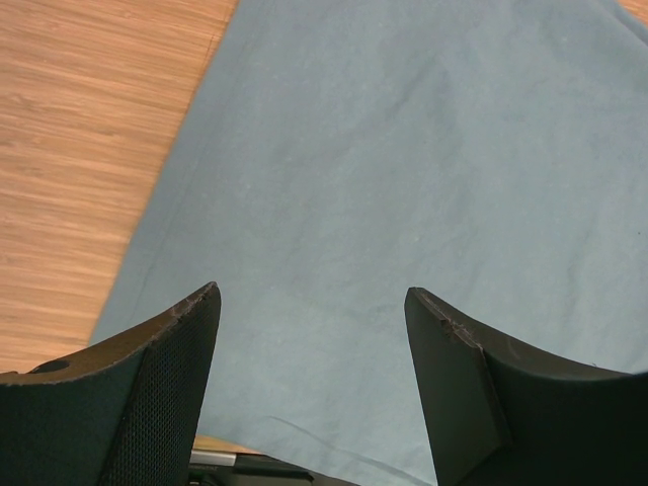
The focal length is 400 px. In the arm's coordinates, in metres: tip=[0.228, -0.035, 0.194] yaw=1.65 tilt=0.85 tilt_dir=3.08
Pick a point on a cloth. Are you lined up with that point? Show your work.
Cloth: pixel (406, 162)
Where the gripper would land, going straight down: (282, 258)
Error right in the picture ≈ 0.106 m
Error up in the picture ≈ 0.081 m
Picture right, in the arm's axes = (cos(yaw), sin(yaw)) = (cos(1.65), sin(1.65)) = (-0.079, 0.997)
Picture up, in the arm's axes = (-sin(yaw), cos(yaw)) = (-0.997, -0.079)
Move = error right × picture right + error up × picture up = 0.106 × (-0.079, 0.997) + 0.081 × (-0.997, -0.079) = (-0.089, 0.099) m
New position = tip + move = (0.228, -0.035) + (-0.089, 0.099) = (0.139, 0.064) m
Length of the move = √((-0.089)² + 0.099²) = 0.133 m
Lined up (within 0.02 m)? 0.133 ≥ 0.02, so no
